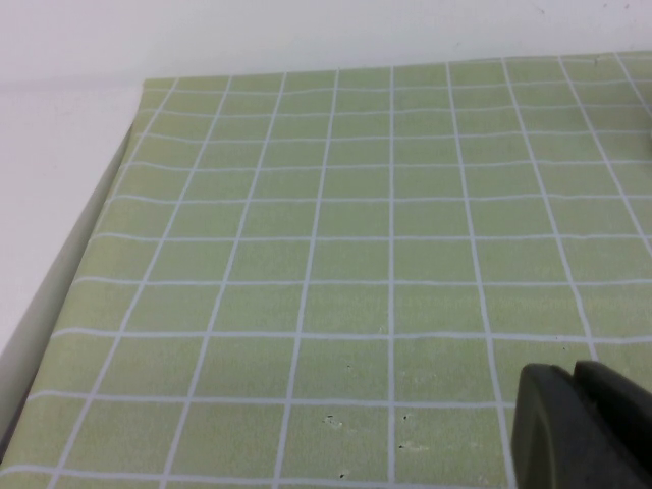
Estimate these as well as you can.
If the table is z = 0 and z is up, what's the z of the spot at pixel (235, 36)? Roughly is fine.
4cm
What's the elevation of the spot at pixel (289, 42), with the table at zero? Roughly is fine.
3cm
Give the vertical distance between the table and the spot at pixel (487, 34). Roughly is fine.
2cm
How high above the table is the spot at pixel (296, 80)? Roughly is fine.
0cm
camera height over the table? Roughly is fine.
26cm
